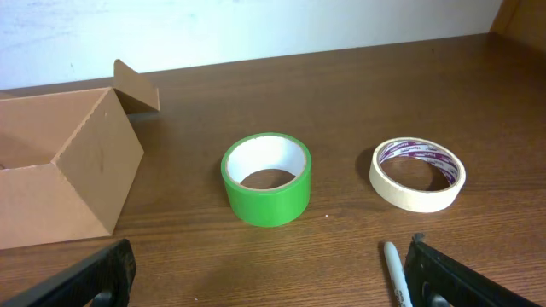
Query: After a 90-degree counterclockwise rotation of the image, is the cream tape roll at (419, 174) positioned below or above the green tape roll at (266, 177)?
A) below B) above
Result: B) above
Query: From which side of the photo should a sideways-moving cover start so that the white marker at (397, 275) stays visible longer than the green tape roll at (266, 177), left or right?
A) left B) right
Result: A) left
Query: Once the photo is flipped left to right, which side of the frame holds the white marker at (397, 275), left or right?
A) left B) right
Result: A) left
